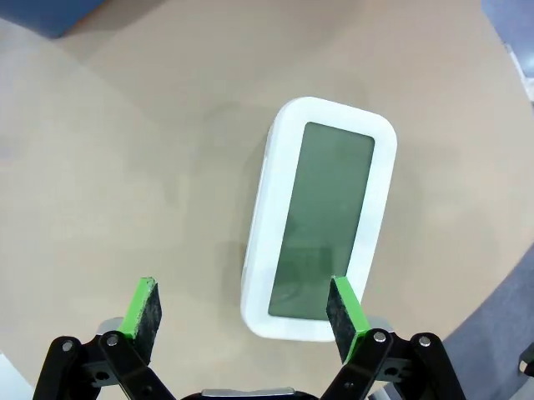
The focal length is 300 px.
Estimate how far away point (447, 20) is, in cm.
19.6
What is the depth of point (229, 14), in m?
0.182
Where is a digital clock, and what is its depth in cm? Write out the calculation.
Pixel: (321, 217)
Edges: (255, 210), (378, 233)
Size in the image = sqrt((378 - 255)^2 + (233 - 210)^2) = 125 px
True size: about 7.1 cm
Depth = focal length * true size / size in the image = 300 * 7.1 / 125 = 17.0 cm
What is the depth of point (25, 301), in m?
0.193
